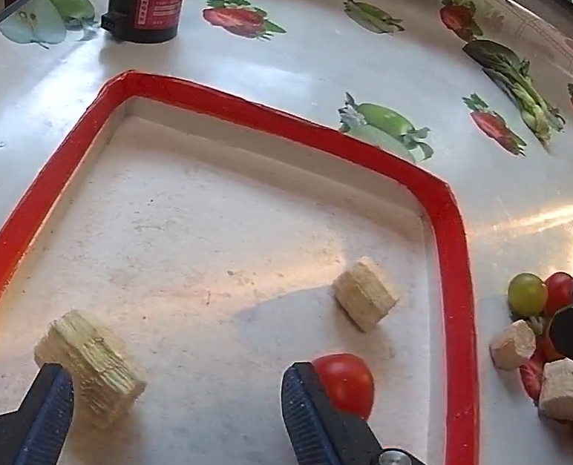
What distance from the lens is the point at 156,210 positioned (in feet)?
0.71

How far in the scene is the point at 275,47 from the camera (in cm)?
36.8

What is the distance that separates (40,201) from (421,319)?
19.5cm

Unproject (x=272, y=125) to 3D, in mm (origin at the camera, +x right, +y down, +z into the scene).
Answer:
(-6, -60, 255)

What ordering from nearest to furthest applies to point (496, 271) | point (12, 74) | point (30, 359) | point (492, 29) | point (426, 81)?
point (30, 359), point (12, 74), point (496, 271), point (426, 81), point (492, 29)

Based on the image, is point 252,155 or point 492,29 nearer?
point 252,155

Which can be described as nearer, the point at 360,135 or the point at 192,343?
the point at 192,343

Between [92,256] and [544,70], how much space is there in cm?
71.6

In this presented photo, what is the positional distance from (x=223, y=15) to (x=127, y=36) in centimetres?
11.0

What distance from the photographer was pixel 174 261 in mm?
201

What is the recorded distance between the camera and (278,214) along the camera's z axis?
24.1 centimetres

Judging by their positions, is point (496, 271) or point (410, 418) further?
point (496, 271)

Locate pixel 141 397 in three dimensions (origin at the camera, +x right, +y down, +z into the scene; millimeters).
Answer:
(-53, 63, 158)

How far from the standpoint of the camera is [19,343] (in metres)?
0.15

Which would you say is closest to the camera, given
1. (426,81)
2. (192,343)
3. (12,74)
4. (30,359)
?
(30,359)

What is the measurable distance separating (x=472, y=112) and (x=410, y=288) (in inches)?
10.40

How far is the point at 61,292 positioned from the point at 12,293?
2.1 centimetres

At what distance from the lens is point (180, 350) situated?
0.18 meters

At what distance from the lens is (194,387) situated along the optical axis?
16.9cm

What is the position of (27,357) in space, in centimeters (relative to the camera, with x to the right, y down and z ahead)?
(-9.7, 4.8, 15.0)

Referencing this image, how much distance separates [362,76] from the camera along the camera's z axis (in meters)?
0.39

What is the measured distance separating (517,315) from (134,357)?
9.21 inches

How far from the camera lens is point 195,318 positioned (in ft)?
0.61
